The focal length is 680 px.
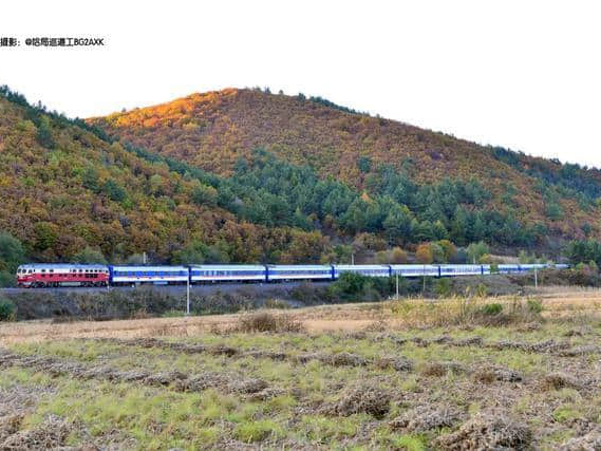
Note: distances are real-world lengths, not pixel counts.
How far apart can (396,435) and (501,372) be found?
4.95 m

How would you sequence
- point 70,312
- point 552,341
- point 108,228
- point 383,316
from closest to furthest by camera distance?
point 552,341 → point 383,316 → point 70,312 → point 108,228

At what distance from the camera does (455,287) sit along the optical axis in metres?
69.3

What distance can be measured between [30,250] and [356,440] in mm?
59188

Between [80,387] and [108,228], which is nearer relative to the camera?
[80,387]

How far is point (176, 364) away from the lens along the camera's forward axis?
16.6 m

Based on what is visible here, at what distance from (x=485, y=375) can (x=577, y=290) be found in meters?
61.2

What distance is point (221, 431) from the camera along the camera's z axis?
31.8 feet

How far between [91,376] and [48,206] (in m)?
56.5

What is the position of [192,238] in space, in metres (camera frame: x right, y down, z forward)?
(-12.28, 1.45, 77.65)

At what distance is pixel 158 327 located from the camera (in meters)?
31.1

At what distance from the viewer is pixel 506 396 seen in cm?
1143

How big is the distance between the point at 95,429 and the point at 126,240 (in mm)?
62092

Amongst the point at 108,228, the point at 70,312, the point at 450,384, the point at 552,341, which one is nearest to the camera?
the point at 450,384

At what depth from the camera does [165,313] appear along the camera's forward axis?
153 feet

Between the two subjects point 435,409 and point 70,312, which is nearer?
point 435,409

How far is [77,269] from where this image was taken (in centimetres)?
5193

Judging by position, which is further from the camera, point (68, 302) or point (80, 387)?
point (68, 302)

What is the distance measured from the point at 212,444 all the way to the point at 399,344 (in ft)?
36.8

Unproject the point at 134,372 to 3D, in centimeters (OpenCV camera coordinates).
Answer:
(-368, 326, 1514)

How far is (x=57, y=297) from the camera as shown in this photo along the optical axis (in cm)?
4655

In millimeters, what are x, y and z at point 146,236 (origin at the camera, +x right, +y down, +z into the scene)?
(-16258, 1117, 71866)

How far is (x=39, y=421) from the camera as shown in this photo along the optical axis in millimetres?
10231
